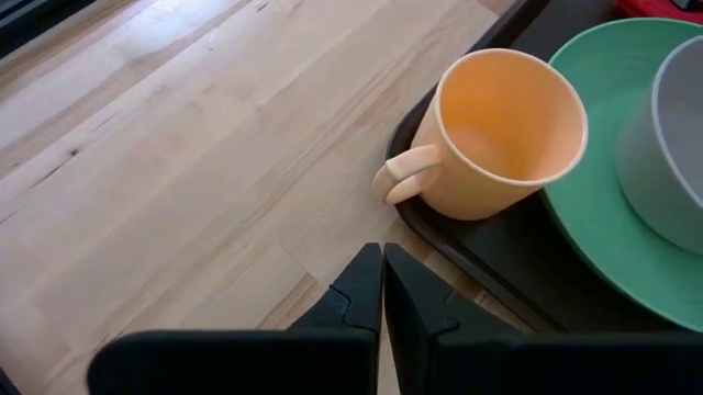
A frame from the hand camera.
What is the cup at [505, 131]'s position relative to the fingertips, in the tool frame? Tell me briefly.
Estimate: 0.101 m right, 0.015 m up and 0.165 m forward.

